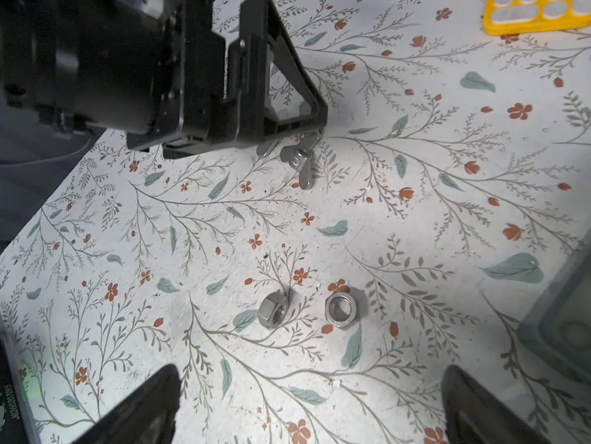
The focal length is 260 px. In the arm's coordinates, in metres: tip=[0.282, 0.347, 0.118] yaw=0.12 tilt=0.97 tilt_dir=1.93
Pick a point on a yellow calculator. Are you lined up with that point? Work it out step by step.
Yellow calculator: at (511, 17)
Going straight down, the gripper lands at: (356, 373)
Gap right in the image ≈ 0.165 m
Gap up in the image ≈ 0.269 m
Image right, in the arm's axes = (cos(yaw), sin(yaw)) = (cos(0.12), sin(0.12)) = (0.993, 0.120)
Image up, in the arm's axes = (-sin(yaw), cos(yaw)) = (-0.120, 0.993)
Move = gap right * image right + gap up * image up = 0.165 * (0.993, 0.120) + 0.269 * (-0.120, 0.993) = (0.132, 0.287) m
Target = tip + move = (0.282, 0.347) + (0.132, 0.287) = (0.414, 0.634) m
Distance to move = sqrt(0.132^2 + 0.287^2) = 0.316 m
Lined up (within 0.02 m)? 0.316 >= 0.02, so no
